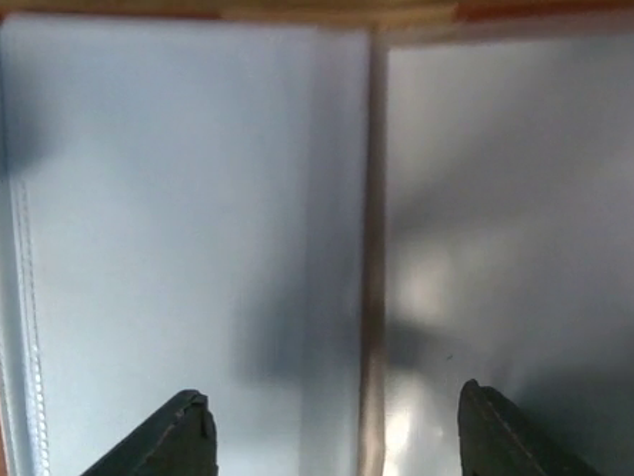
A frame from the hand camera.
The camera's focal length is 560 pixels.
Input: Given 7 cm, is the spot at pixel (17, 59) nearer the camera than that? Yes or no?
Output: No
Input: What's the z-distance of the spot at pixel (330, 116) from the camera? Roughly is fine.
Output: Approximately 10 cm
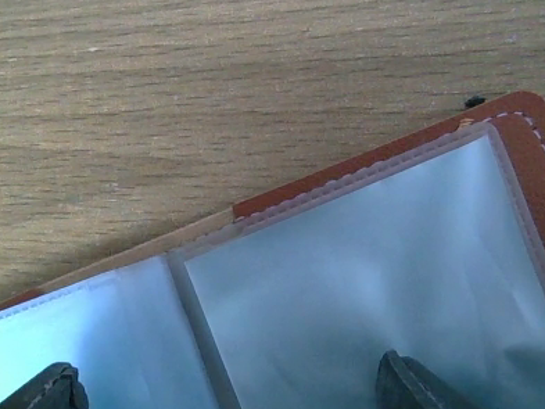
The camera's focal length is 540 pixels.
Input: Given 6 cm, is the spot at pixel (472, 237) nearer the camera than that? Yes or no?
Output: No
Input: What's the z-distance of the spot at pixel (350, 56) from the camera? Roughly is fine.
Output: Approximately 11 cm
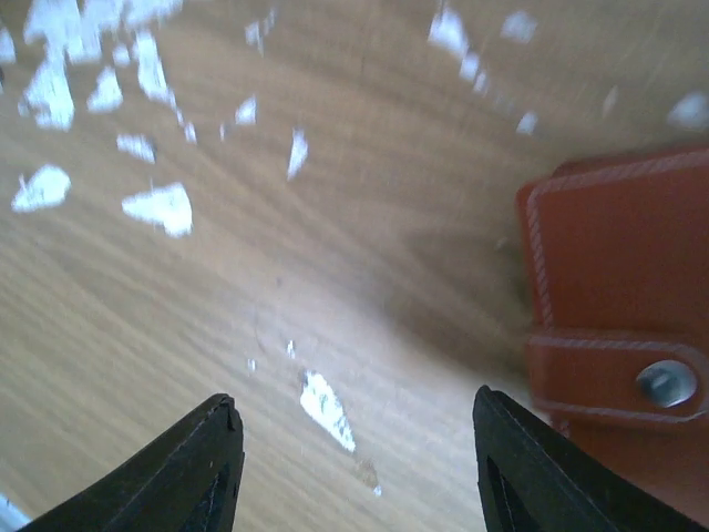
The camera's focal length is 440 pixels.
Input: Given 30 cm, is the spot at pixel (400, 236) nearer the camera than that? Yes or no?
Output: Yes
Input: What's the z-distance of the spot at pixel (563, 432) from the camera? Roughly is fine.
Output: Approximately 11 cm
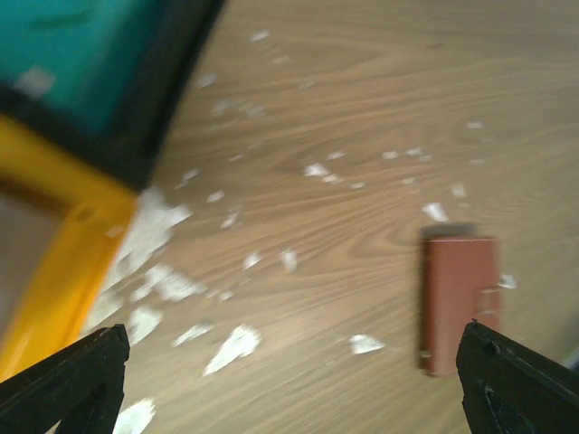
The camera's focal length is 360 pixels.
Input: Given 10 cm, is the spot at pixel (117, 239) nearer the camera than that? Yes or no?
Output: No
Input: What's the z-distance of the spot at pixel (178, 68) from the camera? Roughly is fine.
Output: Approximately 15 cm
